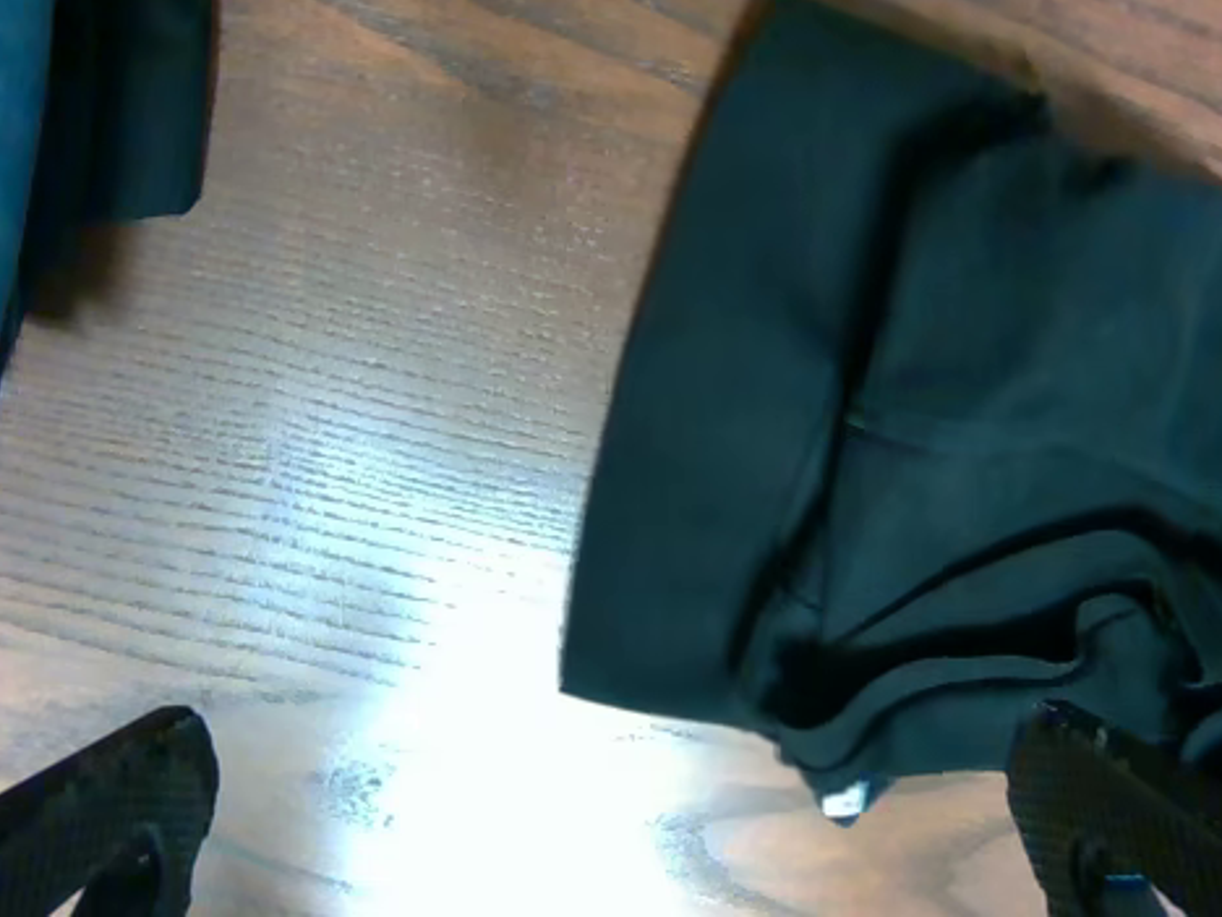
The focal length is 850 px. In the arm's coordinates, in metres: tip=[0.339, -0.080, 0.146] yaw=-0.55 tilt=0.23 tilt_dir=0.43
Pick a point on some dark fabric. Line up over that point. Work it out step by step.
Dark fabric: at (1022, 458)
Spot straight below the gripper: (540, 423)
Gap right in the image ~ 0.143 m
Gap up in the image ~ -0.011 m
Image right, in the arm's axes = (cos(yaw), sin(yaw)) = (cos(-0.55), sin(-0.55)) = (0.853, -0.523)
Image up, in the arm's axes = (-sin(yaw), cos(yaw)) = (0.523, 0.853)
Move = gap right * image right + gap up * image up = 0.143 * (0.853, -0.523) + (-0.011) * (0.523, 0.853) = (0.116, -0.084) m
Goal = tip + move = (0.339, -0.080) + (0.116, -0.084) = (0.455, -0.164) m
Length of the move = sqrt(0.116**2 + (-0.084)**2) = 0.143 m
Lined up before the move (within 0.02 m)? 0.143 >= 0.02, so no
